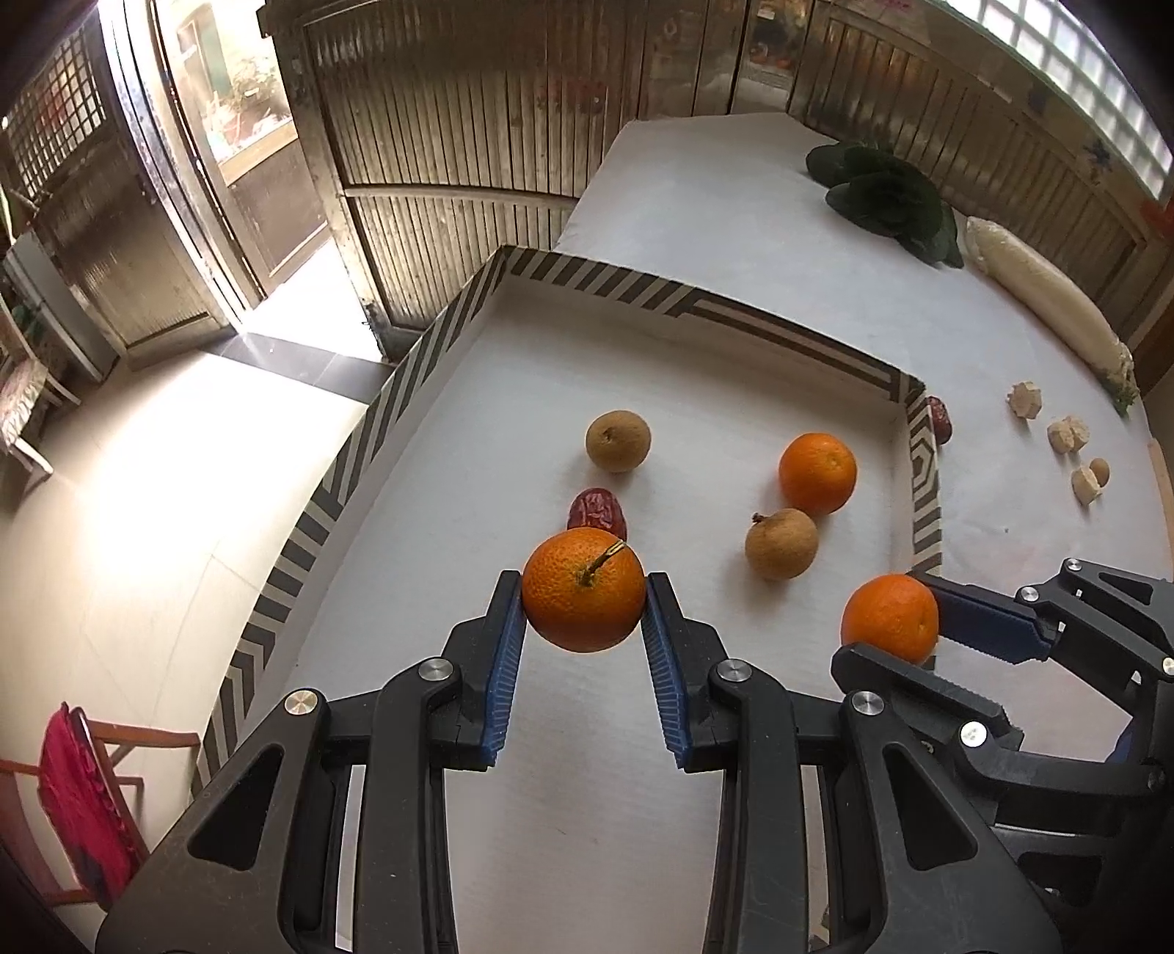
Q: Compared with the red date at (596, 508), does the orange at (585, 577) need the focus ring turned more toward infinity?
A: no
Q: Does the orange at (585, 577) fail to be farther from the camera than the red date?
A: yes
